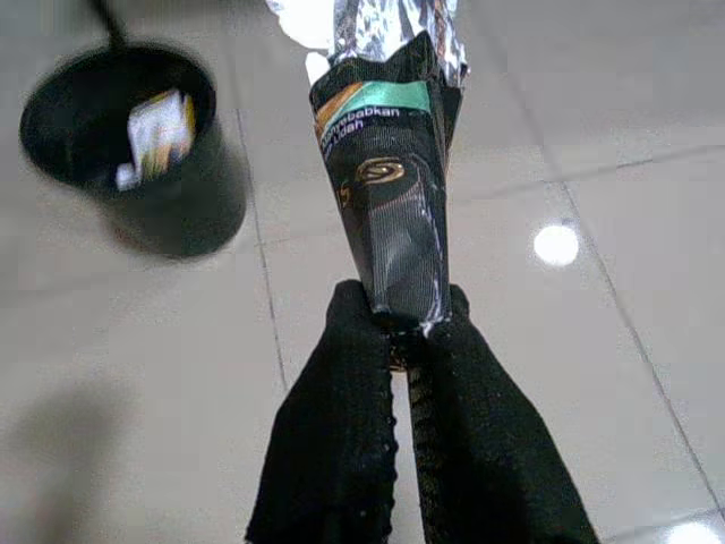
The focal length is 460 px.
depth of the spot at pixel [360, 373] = 0.066 m
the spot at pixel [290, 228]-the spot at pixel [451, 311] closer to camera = the spot at pixel [451, 311]
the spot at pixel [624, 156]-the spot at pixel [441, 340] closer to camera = the spot at pixel [441, 340]
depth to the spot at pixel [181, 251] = 0.739 m
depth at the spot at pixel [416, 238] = 0.087 m
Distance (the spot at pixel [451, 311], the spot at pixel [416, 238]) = 0.016 m
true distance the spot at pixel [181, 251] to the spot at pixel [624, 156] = 0.784 m
